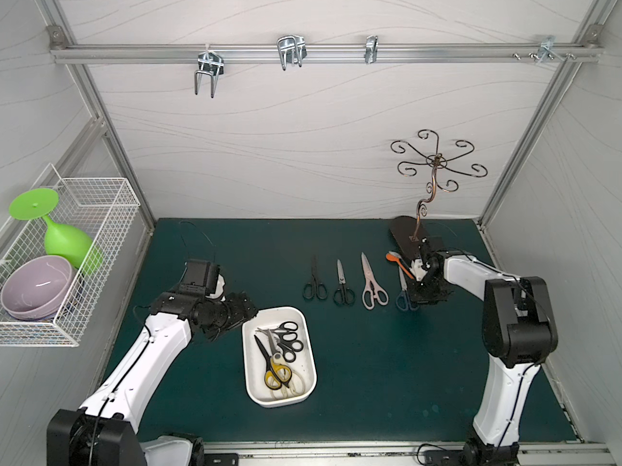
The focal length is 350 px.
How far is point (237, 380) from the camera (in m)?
0.822
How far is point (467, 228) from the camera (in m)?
1.226
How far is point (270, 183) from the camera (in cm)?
114.0
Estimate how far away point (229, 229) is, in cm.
122.7
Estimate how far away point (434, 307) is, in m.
1.022
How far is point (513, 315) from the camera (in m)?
0.560
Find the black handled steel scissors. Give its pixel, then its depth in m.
(344, 295), 1.033 m
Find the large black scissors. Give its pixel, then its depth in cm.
(317, 288), 106.1 cm
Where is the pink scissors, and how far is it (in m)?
(374, 293), 1.045 m
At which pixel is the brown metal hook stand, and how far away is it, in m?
(411, 234), 1.162 m
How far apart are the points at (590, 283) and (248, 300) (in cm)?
78.4
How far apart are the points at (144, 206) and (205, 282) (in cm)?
66.4
